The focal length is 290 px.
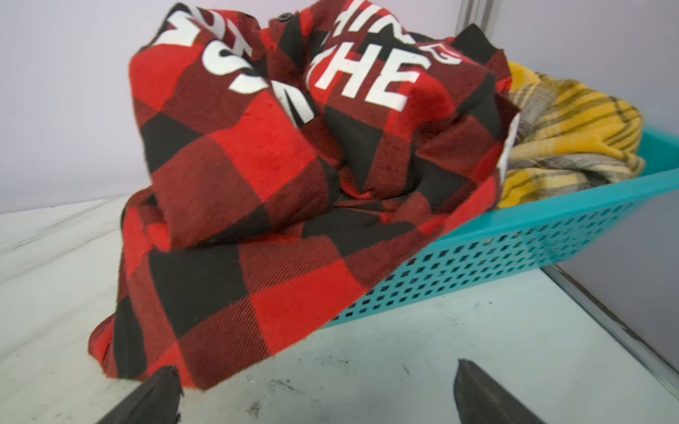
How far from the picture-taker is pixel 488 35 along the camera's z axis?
38.4 cm

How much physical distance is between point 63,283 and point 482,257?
358 millimetres

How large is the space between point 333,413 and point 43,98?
0.427 metres

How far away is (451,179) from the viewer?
0.558 feet

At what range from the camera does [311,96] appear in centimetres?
18.5

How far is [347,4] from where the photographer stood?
8.10 inches

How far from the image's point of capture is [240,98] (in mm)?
128

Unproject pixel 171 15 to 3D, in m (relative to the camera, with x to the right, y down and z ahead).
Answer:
(-0.095, -0.104, 0.154)

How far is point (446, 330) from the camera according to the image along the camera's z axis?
23.0 cm

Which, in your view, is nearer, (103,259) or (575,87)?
(575,87)

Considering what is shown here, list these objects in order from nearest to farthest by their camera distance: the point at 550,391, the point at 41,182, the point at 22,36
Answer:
1. the point at 550,391
2. the point at 22,36
3. the point at 41,182

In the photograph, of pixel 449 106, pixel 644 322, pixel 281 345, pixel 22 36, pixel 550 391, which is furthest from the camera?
pixel 22 36

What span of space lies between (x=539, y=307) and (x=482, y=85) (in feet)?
0.596

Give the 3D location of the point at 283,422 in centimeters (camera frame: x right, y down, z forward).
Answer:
(-3.5, 12.1, 17.2)

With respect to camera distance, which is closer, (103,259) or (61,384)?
(61,384)

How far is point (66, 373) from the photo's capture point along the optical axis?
0.598 ft

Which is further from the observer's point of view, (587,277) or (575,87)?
(587,277)

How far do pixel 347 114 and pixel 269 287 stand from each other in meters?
0.108

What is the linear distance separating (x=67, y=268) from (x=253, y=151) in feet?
0.904

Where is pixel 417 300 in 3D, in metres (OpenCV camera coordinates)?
(0.062, 0.068, 0.243)

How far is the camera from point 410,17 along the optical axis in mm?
376

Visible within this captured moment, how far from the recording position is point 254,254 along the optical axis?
117mm

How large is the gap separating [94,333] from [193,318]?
168 millimetres
